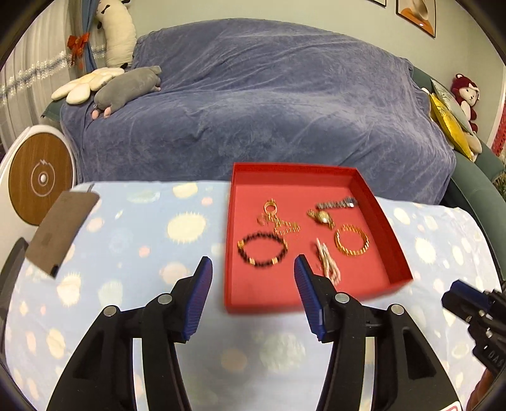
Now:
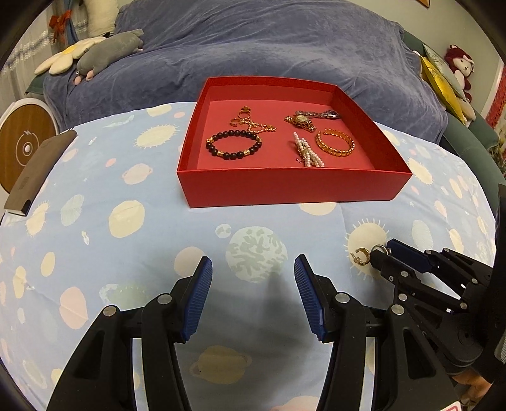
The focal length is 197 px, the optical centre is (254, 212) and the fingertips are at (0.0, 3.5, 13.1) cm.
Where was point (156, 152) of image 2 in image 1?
[190, 251]
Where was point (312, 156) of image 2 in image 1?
[331, 265]
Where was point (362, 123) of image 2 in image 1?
[376, 214]
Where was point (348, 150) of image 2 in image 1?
[362, 249]
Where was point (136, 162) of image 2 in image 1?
[171, 259]
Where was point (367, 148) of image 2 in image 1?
[378, 242]
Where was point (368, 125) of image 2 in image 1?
[381, 219]
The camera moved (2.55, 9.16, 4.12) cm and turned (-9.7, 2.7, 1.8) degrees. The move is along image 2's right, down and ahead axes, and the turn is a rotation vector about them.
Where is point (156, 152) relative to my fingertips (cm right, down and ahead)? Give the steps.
Match in image 1: (190, 251)
Lens distortion: too large to triangulate
Depth ≈ 22.7 cm
Right of the camera ≈ -12.9 cm
Down from the camera ≈ -7.9 cm
From the fingertips = (right, down, depth) - fingertips = (-12.9, -7.9, 22.7) - (0.0, 3.5, 13.1) = (-12.9, -11.4, 9.6) cm
Between the fingers? no
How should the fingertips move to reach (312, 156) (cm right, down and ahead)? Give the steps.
Match in image 1: (331, 265)
Lens distortion: too large to triangulate
Depth ≈ 21.9 cm
Right of the camera ≈ 6.9 cm
Down from the camera ≈ -6.6 cm
From the fingertips = (right, down, depth) - fingertips = (6.9, -6.6, 21.9) - (0.0, 3.5, 13.1) = (6.9, -10.1, 8.8) cm
Between the fingers? no
